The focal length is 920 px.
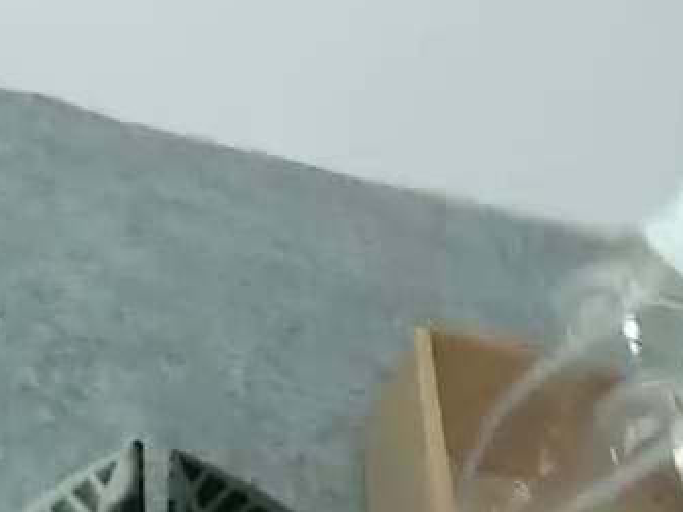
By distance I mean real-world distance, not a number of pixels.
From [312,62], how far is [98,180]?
5.29 inches

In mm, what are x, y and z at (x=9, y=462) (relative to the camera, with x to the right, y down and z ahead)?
(-88, 55, 235)

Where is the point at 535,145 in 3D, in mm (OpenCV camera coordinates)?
(93, -53, 465)

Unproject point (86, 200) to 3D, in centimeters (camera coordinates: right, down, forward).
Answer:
(-9.5, -2.1, 34.0)

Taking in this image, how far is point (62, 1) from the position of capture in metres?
0.425

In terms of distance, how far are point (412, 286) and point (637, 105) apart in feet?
0.518

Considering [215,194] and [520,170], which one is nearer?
[215,194]

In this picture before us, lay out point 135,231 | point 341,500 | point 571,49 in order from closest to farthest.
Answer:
1. point 341,500
2. point 135,231
3. point 571,49

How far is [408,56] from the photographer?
43.9 centimetres

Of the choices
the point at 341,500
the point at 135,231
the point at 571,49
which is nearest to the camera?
the point at 341,500

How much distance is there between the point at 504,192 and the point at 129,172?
0.203 m

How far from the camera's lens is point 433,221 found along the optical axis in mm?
414

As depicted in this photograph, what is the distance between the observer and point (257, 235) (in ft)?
1.173

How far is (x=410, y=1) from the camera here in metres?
0.425

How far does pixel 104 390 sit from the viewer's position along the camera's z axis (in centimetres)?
26.8

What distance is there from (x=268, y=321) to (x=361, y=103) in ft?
0.553

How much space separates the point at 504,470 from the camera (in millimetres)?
293

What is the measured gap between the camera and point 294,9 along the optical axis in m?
0.427

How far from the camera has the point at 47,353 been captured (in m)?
0.271

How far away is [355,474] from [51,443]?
9.3 cm

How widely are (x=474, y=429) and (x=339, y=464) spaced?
44mm
